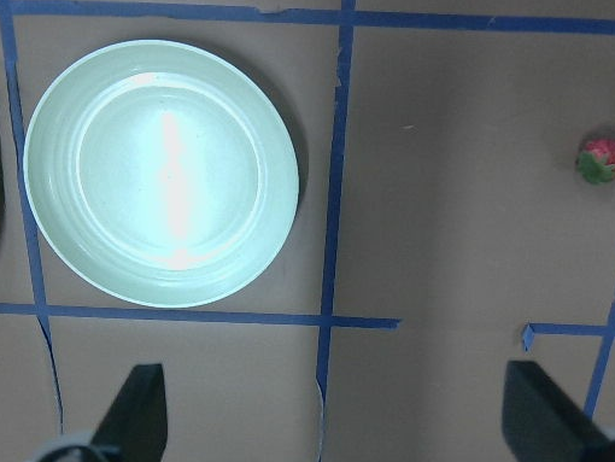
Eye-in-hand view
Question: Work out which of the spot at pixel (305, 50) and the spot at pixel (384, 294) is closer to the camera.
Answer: the spot at pixel (305, 50)

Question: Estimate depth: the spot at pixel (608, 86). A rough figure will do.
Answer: approximately 41cm

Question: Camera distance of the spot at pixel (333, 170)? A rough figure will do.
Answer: approximately 43cm

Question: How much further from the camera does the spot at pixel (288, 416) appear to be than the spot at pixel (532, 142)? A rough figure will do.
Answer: approximately 8cm

